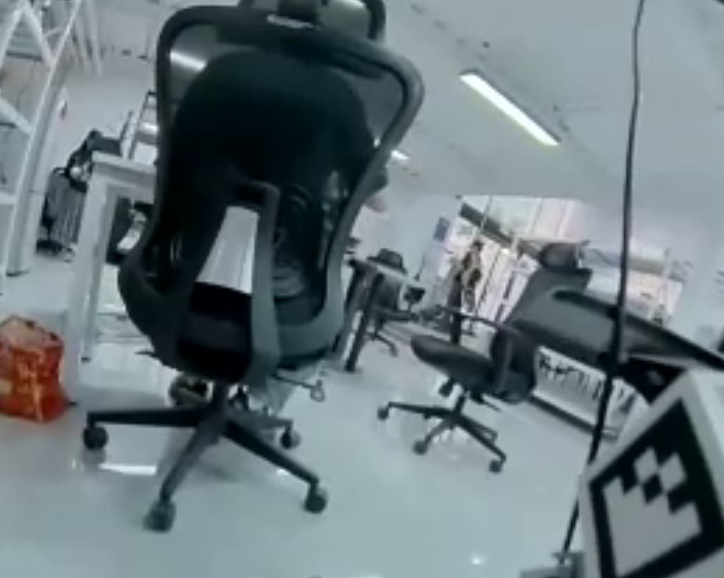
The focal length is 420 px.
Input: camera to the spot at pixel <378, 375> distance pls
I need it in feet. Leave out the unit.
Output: 9.9
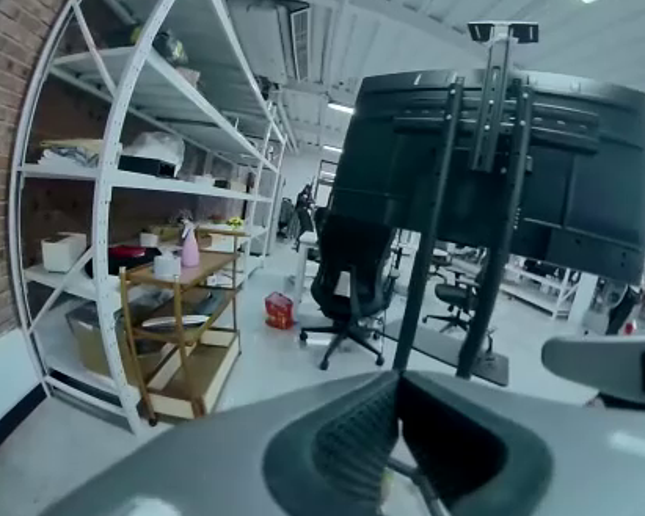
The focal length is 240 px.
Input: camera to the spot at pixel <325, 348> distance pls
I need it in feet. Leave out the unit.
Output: 5.9
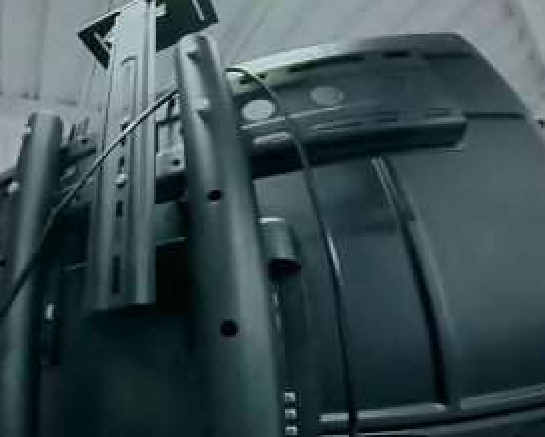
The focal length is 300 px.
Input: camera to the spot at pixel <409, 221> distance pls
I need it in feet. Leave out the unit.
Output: 1.1
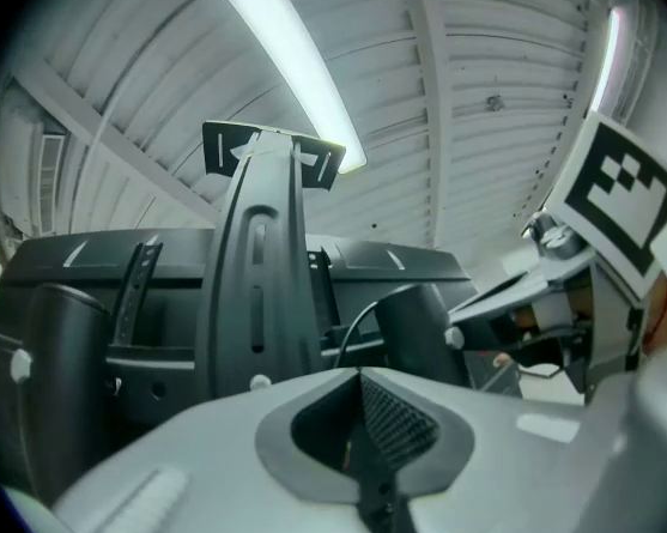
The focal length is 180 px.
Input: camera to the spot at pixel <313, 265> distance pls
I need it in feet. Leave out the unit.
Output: 0.8
